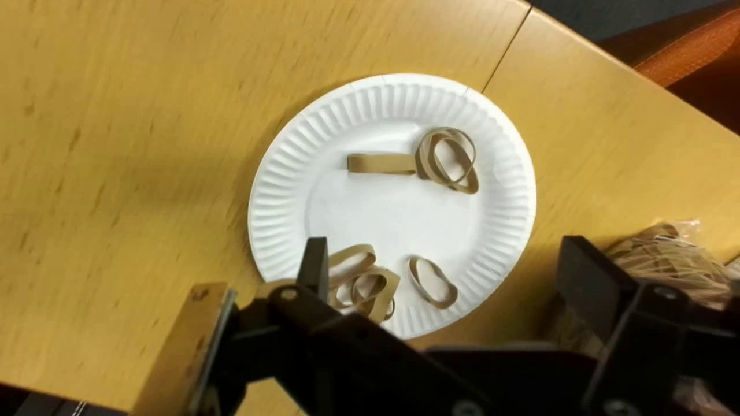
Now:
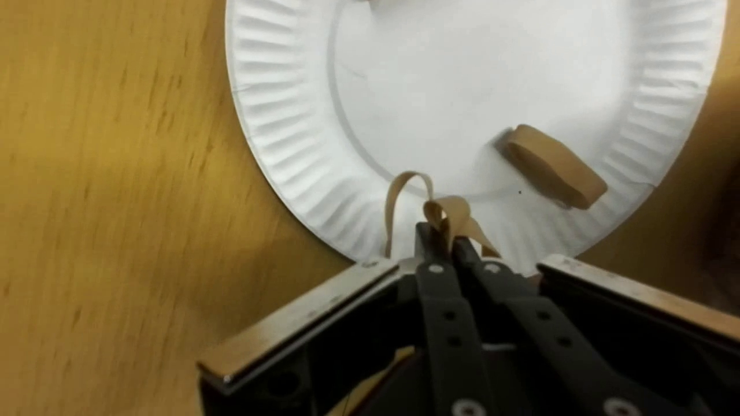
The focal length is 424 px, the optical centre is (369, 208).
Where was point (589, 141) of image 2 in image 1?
[454, 267]
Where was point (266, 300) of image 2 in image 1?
hidden
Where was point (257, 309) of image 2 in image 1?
hidden
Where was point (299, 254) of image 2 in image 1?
hidden
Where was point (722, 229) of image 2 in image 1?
[524, 322]
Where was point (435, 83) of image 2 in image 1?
[370, 226]
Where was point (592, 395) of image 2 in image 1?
on the gripper
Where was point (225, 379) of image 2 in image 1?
on the gripper
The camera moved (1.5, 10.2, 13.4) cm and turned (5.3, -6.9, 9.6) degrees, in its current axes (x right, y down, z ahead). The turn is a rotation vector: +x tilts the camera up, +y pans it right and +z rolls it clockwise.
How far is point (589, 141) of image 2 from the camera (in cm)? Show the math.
In image 1: (454, 267)
Lens distortion: small
Corrected for the turn = (454, 267) rotated by (-5.3, 6.9, -9.6) degrees = (523, 290)
Disparity in y = 290 - 141 = 149 px
Pixels from centre = 290 - 208 = 82 px
Depth = (focal length * move down - pixels from centre * move ahead) / disparity = (424 * 10.2 - 82 * 13.4) / 149 = (4324.8 - 1098.8) / 149 = 3226 / 149 = 21.7 cm
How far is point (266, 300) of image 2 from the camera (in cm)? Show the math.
In image 1: hidden, so can't triangulate
Estimated depth ~ 23.0 cm
